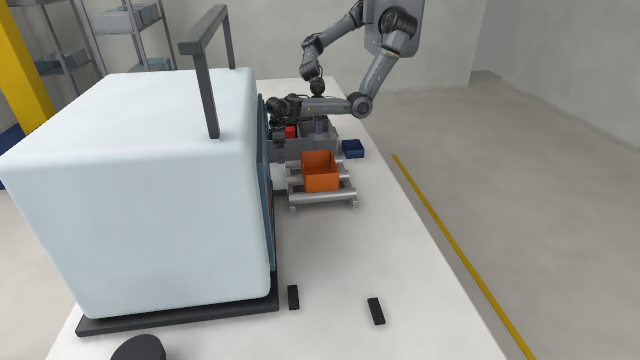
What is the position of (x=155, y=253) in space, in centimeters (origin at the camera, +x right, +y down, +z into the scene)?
(-38.0, 17.0, 78.9)

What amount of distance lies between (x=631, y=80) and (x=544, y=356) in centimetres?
314.6

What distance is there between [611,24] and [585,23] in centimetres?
31.7

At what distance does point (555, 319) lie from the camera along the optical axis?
1.801 meters

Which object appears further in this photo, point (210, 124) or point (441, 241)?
point (441, 241)

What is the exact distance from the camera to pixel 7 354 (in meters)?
1.679

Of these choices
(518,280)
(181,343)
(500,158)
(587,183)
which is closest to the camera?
(181,343)

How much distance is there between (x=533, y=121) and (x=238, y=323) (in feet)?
13.720

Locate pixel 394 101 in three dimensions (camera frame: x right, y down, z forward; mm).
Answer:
(991, -1044, 4543)

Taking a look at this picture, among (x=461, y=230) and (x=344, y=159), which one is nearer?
(x=344, y=159)

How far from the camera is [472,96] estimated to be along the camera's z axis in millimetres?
4666

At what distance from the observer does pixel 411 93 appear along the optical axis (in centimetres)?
480.0

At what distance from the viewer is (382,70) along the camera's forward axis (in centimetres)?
137.0

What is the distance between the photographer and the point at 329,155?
1.446 metres

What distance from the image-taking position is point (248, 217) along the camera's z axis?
772 millimetres

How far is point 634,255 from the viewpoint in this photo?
7.135 ft

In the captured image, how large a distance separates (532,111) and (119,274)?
4.700 metres

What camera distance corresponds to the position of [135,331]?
35.23 inches

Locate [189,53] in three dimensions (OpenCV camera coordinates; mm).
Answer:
(-225, -218, 589)

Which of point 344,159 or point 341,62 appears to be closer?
point 344,159

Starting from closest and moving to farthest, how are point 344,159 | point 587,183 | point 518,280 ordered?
1. point 344,159
2. point 518,280
3. point 587,183

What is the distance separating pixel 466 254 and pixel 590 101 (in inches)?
114.12

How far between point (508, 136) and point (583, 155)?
0.670m
